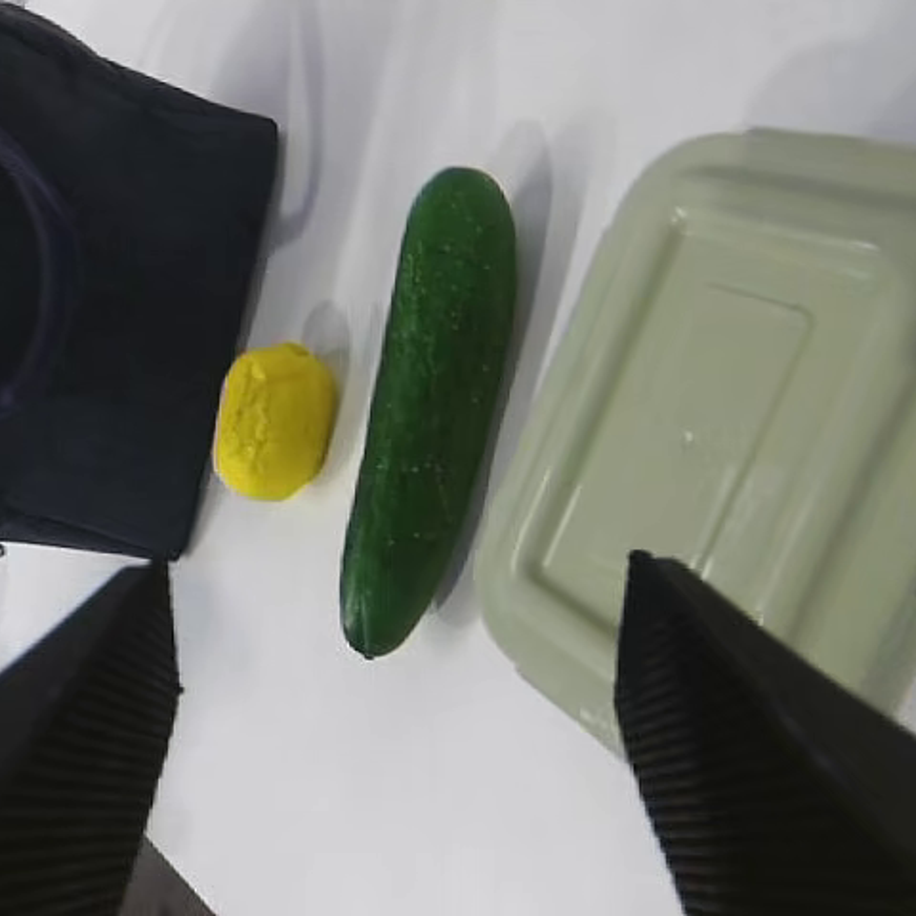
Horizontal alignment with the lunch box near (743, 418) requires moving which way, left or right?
Right.
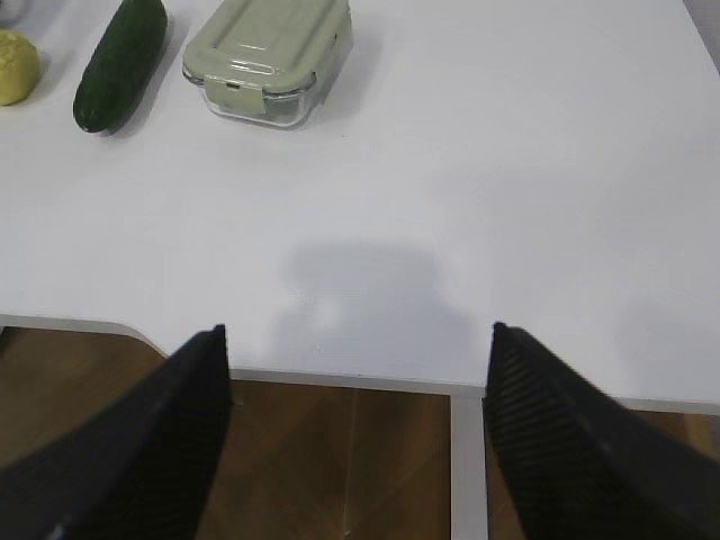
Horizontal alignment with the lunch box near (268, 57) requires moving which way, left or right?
Left.
